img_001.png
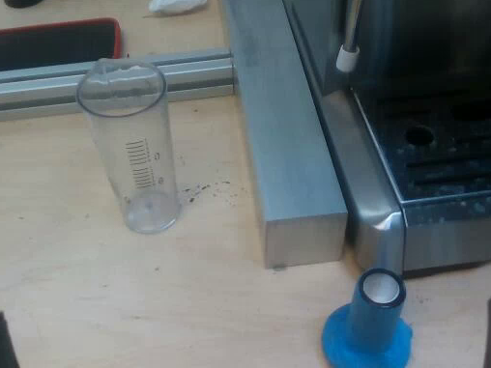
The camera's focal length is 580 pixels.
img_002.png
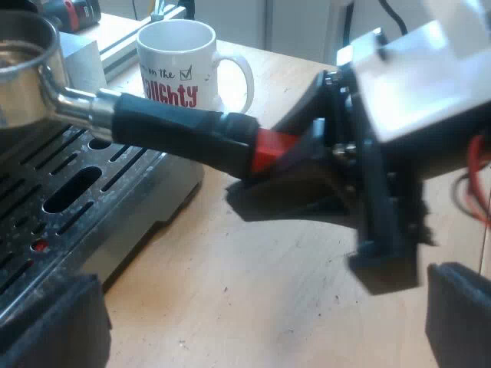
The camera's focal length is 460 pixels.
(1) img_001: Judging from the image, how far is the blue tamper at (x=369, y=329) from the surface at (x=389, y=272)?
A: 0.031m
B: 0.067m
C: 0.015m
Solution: A
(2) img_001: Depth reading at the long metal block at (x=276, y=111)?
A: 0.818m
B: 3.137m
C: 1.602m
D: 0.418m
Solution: D
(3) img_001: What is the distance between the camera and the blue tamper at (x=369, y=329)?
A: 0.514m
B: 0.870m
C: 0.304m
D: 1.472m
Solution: C
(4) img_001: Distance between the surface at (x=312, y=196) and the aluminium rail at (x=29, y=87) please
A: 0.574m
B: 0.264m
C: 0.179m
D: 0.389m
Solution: B
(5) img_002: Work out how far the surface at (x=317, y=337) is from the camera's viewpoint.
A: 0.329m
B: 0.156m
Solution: A
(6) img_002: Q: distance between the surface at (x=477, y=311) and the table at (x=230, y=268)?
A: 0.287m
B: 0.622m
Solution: A
